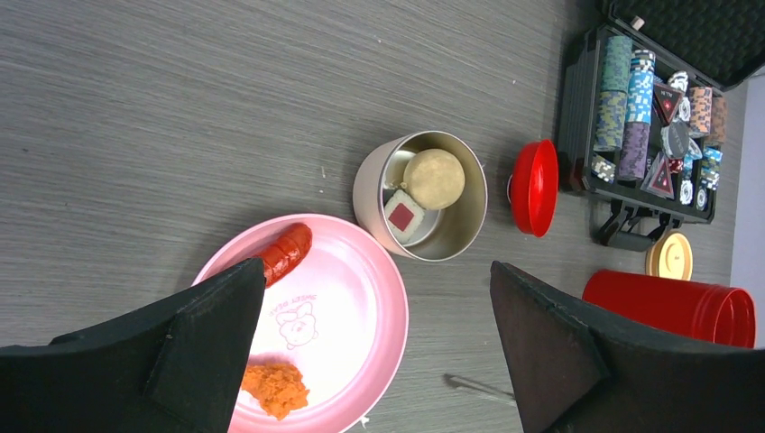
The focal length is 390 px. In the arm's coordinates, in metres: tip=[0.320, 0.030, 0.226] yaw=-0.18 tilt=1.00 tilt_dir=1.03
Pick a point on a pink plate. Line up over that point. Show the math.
Pink plate: pixel (333, 322)
Where the gripper would land: (267, 247)
Error right in the image ~ 0.064 m
Error up in the image ~ -0.072 m
Image right, in the arm's axes = (cos(yaw), sin(yaw)) = (cos(-0.18), sin(-0.18)) = (0.984, -0.179)
Image up, in the arm's axes = (-sin(yaw), cos(yaw)) = (0.179, 0.984)
Move = error right * image right + error up * image up = 0.064 * (0.984, -0.179) + (-0.072) * (0.179, 0.984) = (0.050, -0.082) m
Target = tip + move = (0.320, 0.030) + (0.050, -0.082) = (0.370, -0.052) m
Distance to move = sqrt(0.050**2 + (-0.082)**2) = 0.096 m
Already lined up (within 0.02 m)? 0.096 >= 0.02, so no
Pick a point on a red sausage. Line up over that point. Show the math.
Red sausage: pixel (282, 254)
Where the gripper would land: (267, 247)
Error right in the image ~ 0.010 m
Error up in the image ~ -0.005 m
Image right, in the arm's axes = (cos(yaw), sin(yaw)) = (cos(-0.18), sin(-0.18)) = (0.984, -0.179)
Image up, in the arm's axes = (-sin(yaw), cos(yaw)) = (0.179, 0.984)
Move = error right * image right + error up * image up = 0.010 * (0.984, -0.179) + (-0.005) * (0.179, 0.984) = (0.009, -0.007) m
Target = tip + move = (0.320, 0.030) + (0.009, -0.007) = (0.329, 0.023) m
Distance to move = sqrt(0.009**2 + (-0.007)**2) = 0.011 m
Already lined up (within 0.02 m)? 0.011 < 0.02, so yes
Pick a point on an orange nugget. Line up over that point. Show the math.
Orange nugget: pixel (271, 381)
Where the gripper would land: (267, 247)
Error right in the image ~ 0.002 m
Error up in the image ~ -0.107 m
Image right, in the arm's axes = (cos(yaw), sin(yaw)) = (cos(-0.18), sin(-0.18)) = (0.984, -0.179)
Image up, in the arm's axes = (-sin(yaw), cos(yaw)) = (0.179, 0.984)
Move = error right * image right + error up * image up = 0.002 * (0.984, -0.179) + (-0.107) * (0.179, 0.984) = (-0.017, -0.106) m
Target = tip + move = (0.320, 0.030) + (-0.017, -0.106) = (0.303, -0.076) m
Distance to move = sqrt((-0.017)**2 + (-0.106)**2) = 0.107 m
Already lined up (within 0.02 m)? 0.107 >= 0.02, so no
